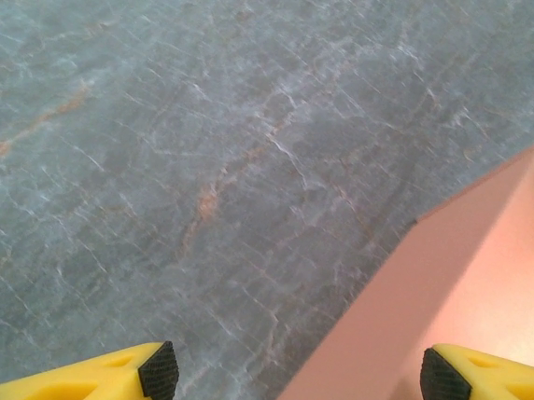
What distance is the box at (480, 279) from the robot's fingertips? 6.8 cm.
